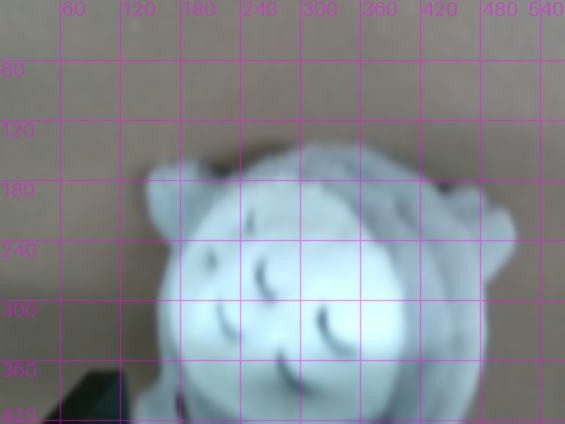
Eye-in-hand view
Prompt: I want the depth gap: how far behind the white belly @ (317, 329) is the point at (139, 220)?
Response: The gap is 6.4 cm.

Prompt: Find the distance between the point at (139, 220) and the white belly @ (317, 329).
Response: Somewhere around 8.4 cm.

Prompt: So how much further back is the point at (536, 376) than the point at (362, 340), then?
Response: 8.6 cm farther.

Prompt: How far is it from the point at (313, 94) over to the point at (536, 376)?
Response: approx 12.2 cm

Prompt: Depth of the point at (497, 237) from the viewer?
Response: Roughly 22.9 cm.

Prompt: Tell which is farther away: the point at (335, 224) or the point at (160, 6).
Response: The point at (160, 6) is farther.

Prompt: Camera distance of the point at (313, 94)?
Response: About 22.7 cm from the camera.

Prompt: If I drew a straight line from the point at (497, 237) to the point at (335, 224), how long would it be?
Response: ~8.2 cm

